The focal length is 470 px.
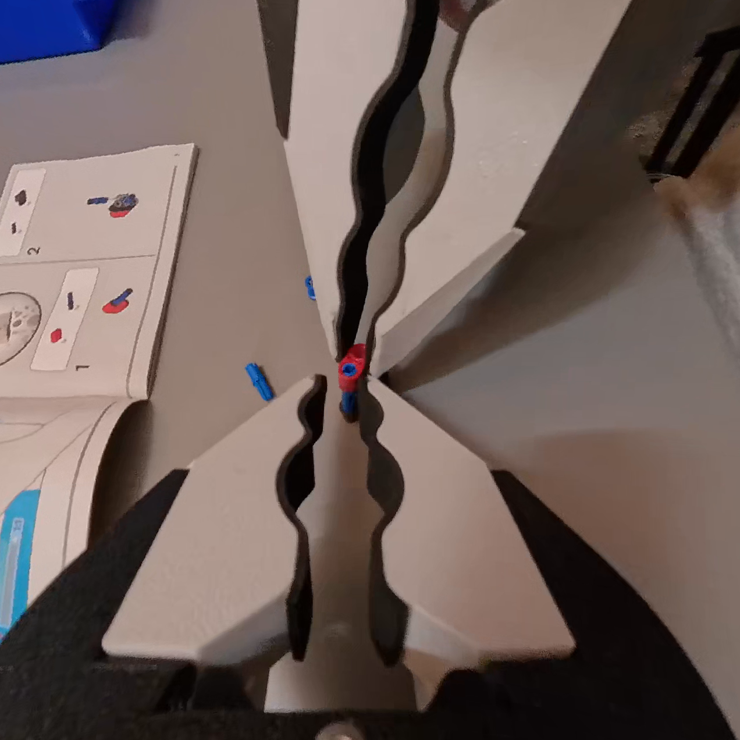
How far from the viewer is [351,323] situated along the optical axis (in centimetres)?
14.7

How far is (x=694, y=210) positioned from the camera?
0.868 ft

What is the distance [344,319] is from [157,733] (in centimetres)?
11.2

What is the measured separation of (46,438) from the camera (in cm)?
16.1

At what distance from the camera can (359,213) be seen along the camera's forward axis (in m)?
0.124

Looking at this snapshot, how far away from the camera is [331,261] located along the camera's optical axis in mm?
133

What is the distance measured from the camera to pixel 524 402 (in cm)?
17.3

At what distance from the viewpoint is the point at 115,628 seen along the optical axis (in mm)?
60

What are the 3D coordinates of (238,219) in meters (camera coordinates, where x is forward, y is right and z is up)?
(0.225, -0.062, 0.068)

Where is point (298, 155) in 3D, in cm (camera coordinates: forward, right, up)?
(12.5, -1.9, 5.3)

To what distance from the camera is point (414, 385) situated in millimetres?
179

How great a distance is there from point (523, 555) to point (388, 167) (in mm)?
117

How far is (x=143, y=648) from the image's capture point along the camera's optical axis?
5.8 cm

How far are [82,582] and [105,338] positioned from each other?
0.156 meters

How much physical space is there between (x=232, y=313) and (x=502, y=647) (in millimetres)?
173

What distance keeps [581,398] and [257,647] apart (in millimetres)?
145

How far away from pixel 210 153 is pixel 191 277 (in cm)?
7.4

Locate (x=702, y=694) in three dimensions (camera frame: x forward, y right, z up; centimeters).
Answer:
(5.7, 4.2, -4.1)
